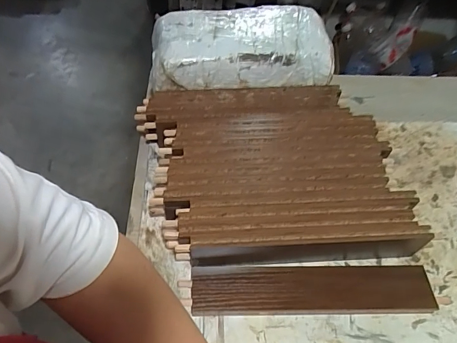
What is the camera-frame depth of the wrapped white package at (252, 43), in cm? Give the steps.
Opposite edges: (152, 51), (332, 46)
Real size across the line of sight: about 25.2 cm
Size in pixels = sqrt((332 - 152)^2 + (51 - 46)^2) = 180 px
Focal length: about 360 px
Distance from the camera = focal length * real size / size in pixels = 360 * 25.2 / 180 = 50.4 cm
